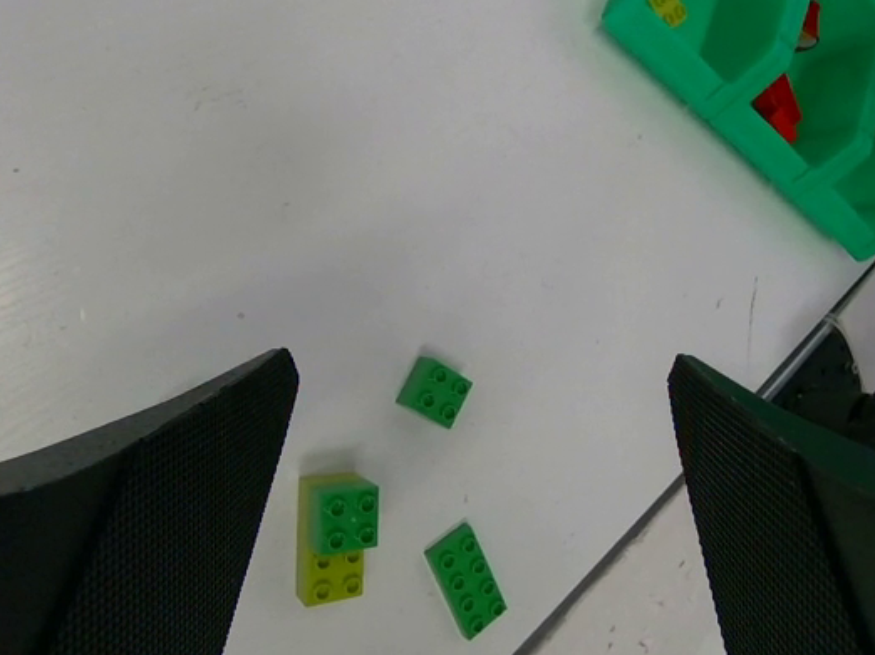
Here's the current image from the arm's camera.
Measured only along the gripper's pointing direction, how far away from the fingertips is the long dark green lego @ [458, 558]?
Answer: 44 mm
Tell me which way, left or right, the TCP should go for the long dark green lego @ [458, 558].
Answer: Left
